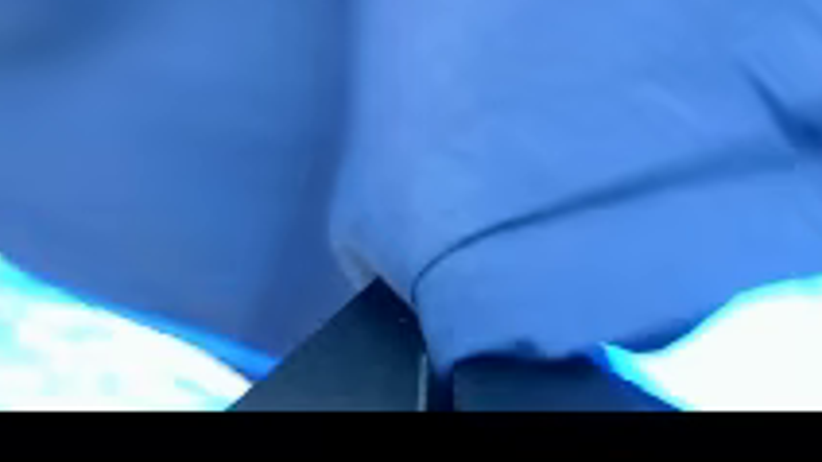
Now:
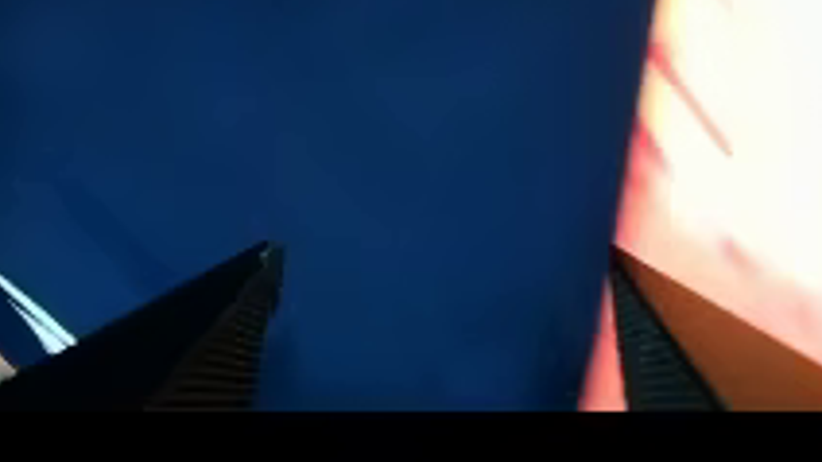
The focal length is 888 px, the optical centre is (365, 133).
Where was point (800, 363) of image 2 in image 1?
on the gripper
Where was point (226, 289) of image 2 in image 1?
on the gripper
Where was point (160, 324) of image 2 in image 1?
on the gripper
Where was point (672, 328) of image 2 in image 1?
on the gripper
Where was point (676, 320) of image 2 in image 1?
on the gripper
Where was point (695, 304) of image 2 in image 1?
on the gripper
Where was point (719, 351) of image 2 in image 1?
on the gripper
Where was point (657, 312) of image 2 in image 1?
on the gripper
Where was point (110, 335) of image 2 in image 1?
on the gripper
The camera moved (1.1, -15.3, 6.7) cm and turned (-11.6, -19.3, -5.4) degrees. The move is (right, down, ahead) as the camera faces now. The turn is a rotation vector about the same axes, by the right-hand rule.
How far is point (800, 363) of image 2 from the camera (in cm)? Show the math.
Match in image 1: it moves with the camera, so can't triangulate
Estimated depth ≈ 11.6 cm
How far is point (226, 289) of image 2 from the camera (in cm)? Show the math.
Match in image 1: it moves with the camera, so can't triangulate
Estimated depth ≈ 14.0 cm
